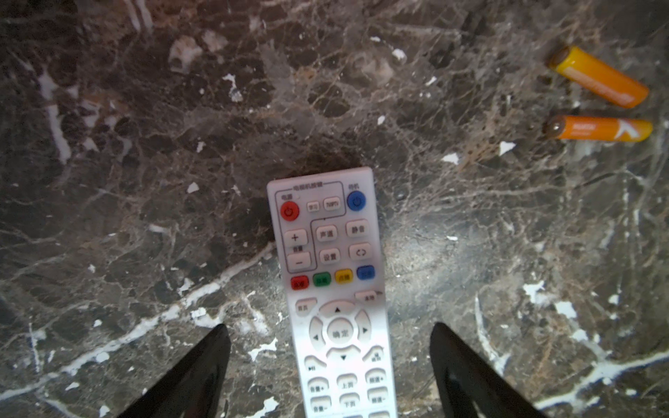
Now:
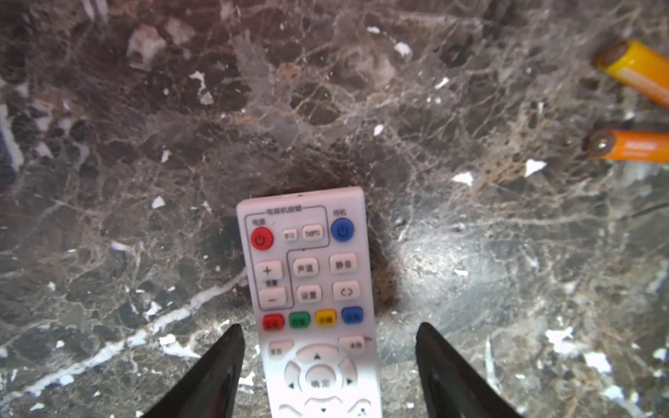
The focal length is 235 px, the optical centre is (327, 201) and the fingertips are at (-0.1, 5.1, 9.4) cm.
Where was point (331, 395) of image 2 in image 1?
[349, 344]
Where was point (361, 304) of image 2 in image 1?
[373, 263]
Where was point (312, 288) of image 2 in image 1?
[332, 251]
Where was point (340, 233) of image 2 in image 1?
[354, 203]
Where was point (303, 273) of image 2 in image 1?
[325, 238]
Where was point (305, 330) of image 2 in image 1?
[326, 288]
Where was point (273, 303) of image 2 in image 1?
[300, 265]
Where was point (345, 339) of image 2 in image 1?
[360, 294]
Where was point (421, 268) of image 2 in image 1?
[419, 235]
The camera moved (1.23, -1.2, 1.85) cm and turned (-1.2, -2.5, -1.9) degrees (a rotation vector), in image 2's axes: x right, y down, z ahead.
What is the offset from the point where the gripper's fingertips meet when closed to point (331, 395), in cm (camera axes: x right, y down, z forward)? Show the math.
In image 1: (349, 344)
Lens distortion: small
With the camera's turn undone = (349, 344) rotated by (1.2, 2.5, 1.9) degrees = (354, 339)
Shift in y = 339 − 395 = -56 px
Pixels from centre = 339 − 201 = 138 px
Depth = (focal length × move down − pixels from centre × move ahead) / shift = (235 × (-1.2) − 138 × 1.85) / (-56) = (-282 − 255.3) / (-56) = -537.3 / (-56) = 9.6 cm
Right of the camera ≈ 0.2 cm
Down from the camera ≈ 7.4 cm
Offset = (right, down, depth) − fingertips = (0.2, 7.4, 9.6) − (-0.1, 5.1, 9.4) = (0.3, 2.3, 0.2) cm
Between the fingers? no
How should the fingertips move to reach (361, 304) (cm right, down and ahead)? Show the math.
In image 1: (373, 263)
Lens distortion: small
With the camera's turn undone = (373, 263) rotated by (1.2, 2.5, 1.9) degrees = (381, 260)
Shift in y = 260 − 304 = -44 px
Pixels from centre = 260 − 201 = 59 px
Depth = (focal length × move down − pixels from centre × move ahead) / shift = (235 × (-1.2) − 59 × 1.85) / (-44) = (-282 − 109.15) / (-44) = -391.15 / (-44) = 8.9 cm
Right of the camera ≈ 1.3 cm
Down from the camera ≈ 3.7 cm
Offset = (right, down, depth) − fingertips = (1.3, 3.7, 8.9) − (-0.1, 5.1, 9.4) = (1.4, -1.4, -0.5) cm
Between the fingers? maybe
